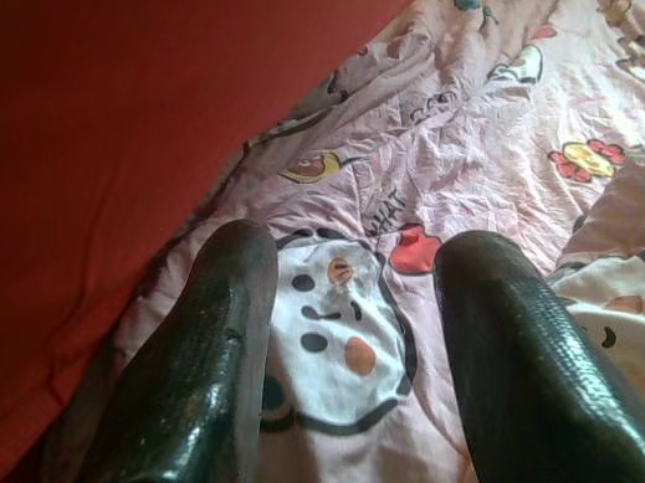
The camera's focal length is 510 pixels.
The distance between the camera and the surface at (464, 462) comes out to 35.1 cm.
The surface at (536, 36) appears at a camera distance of 81.6 cm.
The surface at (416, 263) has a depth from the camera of 48.7 cm.
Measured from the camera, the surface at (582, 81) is 75.7 cm away.
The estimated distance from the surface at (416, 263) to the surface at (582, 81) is 48.8 cm.
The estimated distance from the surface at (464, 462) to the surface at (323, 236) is 22.6 cm.
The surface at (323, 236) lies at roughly 48.0 cm from the camera.
